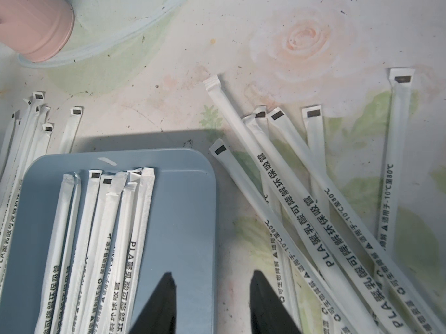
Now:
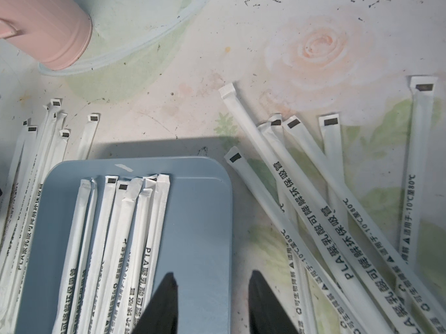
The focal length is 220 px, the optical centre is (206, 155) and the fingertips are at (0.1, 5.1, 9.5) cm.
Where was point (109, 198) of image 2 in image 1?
[93, 192]
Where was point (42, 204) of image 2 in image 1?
[23, 200]
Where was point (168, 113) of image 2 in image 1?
[153, 106]
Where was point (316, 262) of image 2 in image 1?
[298, 251]
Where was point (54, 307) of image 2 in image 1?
[37, 304]
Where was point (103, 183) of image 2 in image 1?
[87, 178]
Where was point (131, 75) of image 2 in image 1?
[115, 67]
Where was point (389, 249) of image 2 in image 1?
[368, 236]
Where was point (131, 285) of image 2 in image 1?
[116, 280]
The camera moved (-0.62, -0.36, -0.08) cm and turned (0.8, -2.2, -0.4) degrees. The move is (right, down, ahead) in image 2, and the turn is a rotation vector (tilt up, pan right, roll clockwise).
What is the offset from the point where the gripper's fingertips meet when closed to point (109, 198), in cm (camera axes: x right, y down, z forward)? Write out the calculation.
Match in image 1: (93, 192)
Lens distortion: small
With the camera's turn undone = (93, 192) rotated by (-0.8, 2.2, 0.4) degrees = (103, 194)
Parallax in x = 103 − 109 = -6 px, too small to triangulate
Estimated depth ≈ 23.0 cm
Right of the camera ≈ -10.2 cm
Down from the camera ≈ 4.2 cm
Offset = (right, down, depth) − fingertips = (-10.2, 4.2, 23.0) − (0.1, 5.1, 9.5) = (-10.3, -0.9, 13.5) cm
Between the fingers? no
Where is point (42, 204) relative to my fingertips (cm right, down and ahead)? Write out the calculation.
Match in image 1: (23, 200)
Lens distortion: small
With the camera's turn undone = (23, 200) rotated by (-0.8, 2.2, 0.4) degrees = (36, 201)
Parallax in x = 36 − 42 = -6 px, too small to triangulate
Estimated depth ≈ 21.4 cm
Right of the camera ≈ -16.1 cm
Down from the camera ≈ 4.4 cm
Offset = (right, down, depth) − fingertips = (-16.1, 4.4, 21.4) − (0.1, 5.1, 9.5) = (-16.2, -0.7, 11.9) cm
Between the fingers? no
